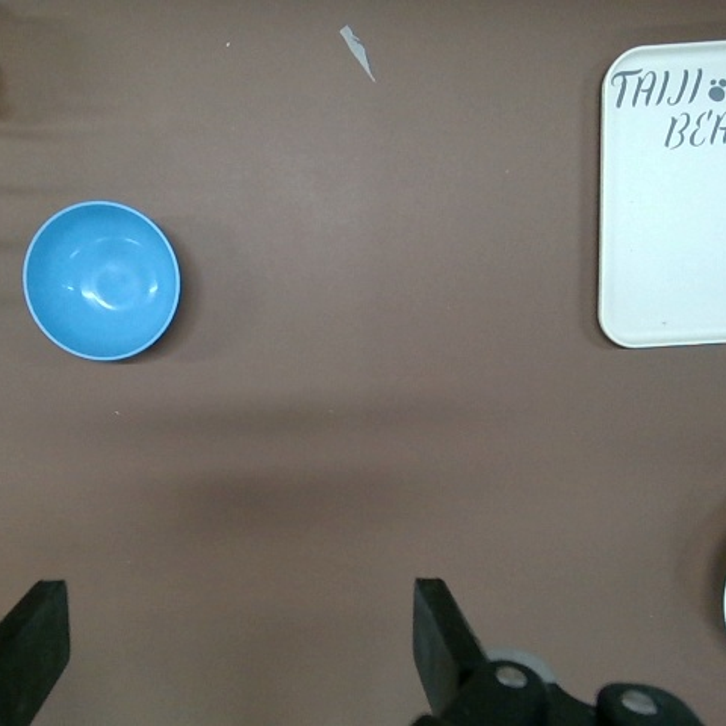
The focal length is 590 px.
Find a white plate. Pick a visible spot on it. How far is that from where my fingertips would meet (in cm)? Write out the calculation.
Where the fingertips would meet: at (243, 591), depth ~ 16.4 cm
White plate: at (679, 105), depth ~ 52.0 cm
Ahead = object depth - fingertip depth = 52.0 - 16.4 = 35.6 cm
Right of the fingertips ~ 36.8 cm
Down from the fingertips ~ -29.9 cm
Straight-line distance = sqrt(ahead**2 + right**2 + down**2) = sqrt(35.6**2 + 36.8**2 + (-29.9)**2) = 59.3 cm
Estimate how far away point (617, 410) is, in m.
0.560
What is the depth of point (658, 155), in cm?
52.7
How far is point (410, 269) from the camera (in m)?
0.545
